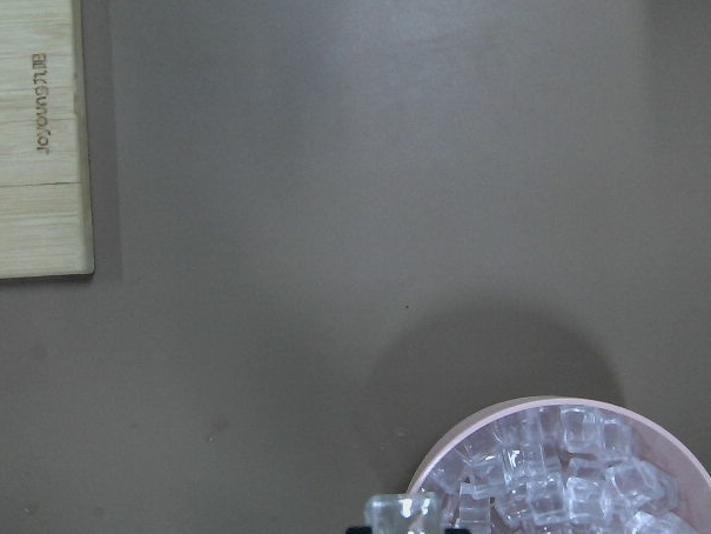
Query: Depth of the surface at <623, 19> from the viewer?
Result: 39.5 cm
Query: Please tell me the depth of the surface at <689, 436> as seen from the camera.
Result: 40.0 cm
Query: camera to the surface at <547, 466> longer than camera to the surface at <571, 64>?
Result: no
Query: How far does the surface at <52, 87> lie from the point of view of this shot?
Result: 38.0 cm
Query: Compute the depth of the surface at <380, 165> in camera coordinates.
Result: 39.7 cm
